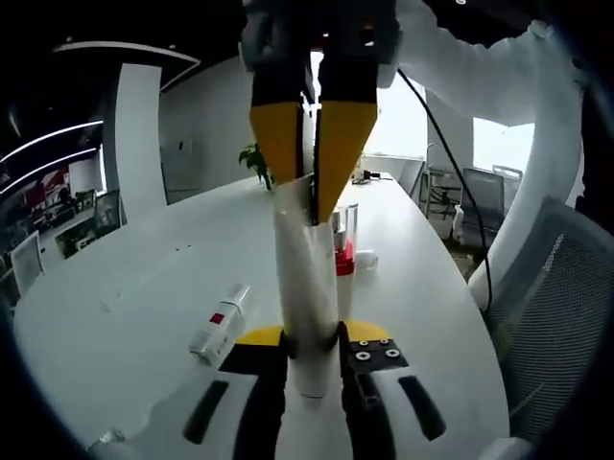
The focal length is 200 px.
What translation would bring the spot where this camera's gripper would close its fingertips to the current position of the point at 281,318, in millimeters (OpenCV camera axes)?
(-34, 61, 114)

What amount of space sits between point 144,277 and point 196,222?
0.318m

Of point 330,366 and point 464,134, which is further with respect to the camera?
point 464,134

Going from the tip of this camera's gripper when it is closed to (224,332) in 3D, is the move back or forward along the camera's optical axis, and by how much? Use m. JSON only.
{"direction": "forward", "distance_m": 0.063}

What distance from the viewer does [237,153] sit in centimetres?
260.8

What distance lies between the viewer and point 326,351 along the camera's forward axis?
9.3cm

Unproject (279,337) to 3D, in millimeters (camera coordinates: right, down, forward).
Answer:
(-15, 53, 89)

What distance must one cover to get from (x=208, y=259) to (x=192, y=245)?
0.101m

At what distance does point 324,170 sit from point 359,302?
0.750 feet

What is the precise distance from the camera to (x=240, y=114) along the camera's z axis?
7.854ft

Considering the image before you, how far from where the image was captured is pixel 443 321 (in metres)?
0.203

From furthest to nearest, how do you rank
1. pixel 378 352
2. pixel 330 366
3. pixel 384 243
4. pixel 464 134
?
pixel 464 134 → pixel 384 243 → pixel 330 366 → pixel 378 352

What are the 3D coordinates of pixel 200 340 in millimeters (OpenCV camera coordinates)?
(-116, 116, 168)

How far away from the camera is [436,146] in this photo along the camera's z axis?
6.236ft

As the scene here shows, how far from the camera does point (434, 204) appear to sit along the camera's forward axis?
183.1 cm

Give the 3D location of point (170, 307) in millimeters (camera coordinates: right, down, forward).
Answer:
(-216, 118, 240)

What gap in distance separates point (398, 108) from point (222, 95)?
2490mm

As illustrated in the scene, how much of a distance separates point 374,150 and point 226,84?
2373 millimetres

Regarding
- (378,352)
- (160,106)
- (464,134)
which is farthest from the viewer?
(160,106)

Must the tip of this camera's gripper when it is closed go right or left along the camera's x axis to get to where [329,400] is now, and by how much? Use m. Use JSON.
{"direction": "right", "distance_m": 0.019}

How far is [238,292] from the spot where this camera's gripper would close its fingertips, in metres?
0.160

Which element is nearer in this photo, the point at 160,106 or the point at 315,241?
the point at 315,241

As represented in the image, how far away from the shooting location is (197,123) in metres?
2.576

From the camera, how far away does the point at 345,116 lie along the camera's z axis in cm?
6.9

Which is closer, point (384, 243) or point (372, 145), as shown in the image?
point (384, 243)

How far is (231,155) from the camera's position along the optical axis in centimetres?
263.8

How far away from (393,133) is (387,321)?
239.9 centimetres
